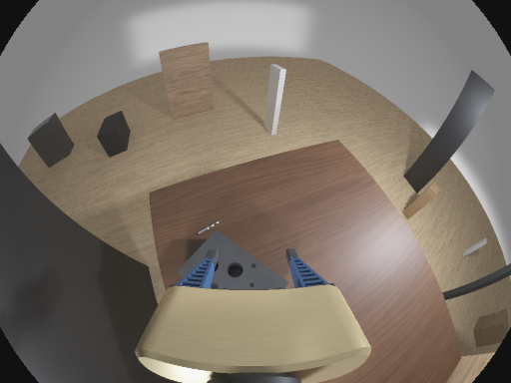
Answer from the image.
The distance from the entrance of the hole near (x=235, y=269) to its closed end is 5cm.
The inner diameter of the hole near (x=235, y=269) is 3cm.
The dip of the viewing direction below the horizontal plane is 55 degrees.
